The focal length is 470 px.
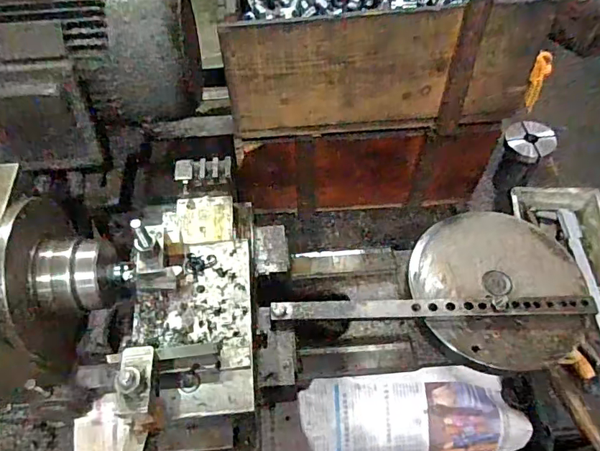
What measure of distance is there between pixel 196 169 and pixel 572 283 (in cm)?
44.9

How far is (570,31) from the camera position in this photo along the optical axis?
234.5cm

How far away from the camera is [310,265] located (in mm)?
571

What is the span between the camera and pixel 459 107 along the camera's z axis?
59.4 centimetres

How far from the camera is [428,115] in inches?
23.90

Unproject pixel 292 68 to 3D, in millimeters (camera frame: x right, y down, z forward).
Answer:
(-10, -176, 548)

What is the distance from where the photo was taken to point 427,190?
730mm

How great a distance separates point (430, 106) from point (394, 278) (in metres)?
0.215

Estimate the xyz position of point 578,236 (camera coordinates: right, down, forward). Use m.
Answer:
(0.403, 0.017, 0.699)

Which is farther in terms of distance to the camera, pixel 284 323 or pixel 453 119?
pixel 453 119

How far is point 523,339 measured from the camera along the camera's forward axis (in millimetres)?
491

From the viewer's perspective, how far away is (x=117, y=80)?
617 millimetres

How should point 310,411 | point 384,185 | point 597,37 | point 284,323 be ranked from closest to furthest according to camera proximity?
point 284,323, point 310,411, point 384,185, point 597,37

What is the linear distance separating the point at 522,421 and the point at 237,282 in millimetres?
377

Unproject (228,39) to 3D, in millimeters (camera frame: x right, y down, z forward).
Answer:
(-76, -195, 511)

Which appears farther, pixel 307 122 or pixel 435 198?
pixel 435 198

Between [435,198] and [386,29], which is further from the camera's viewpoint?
[435,198]

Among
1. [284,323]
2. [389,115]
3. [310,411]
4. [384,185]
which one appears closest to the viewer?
[284,323]

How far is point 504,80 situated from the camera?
1.913 feet

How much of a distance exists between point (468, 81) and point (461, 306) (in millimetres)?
261

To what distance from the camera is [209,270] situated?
473 millimetres

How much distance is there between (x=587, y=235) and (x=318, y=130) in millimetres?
438

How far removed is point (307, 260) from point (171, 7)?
0.361m
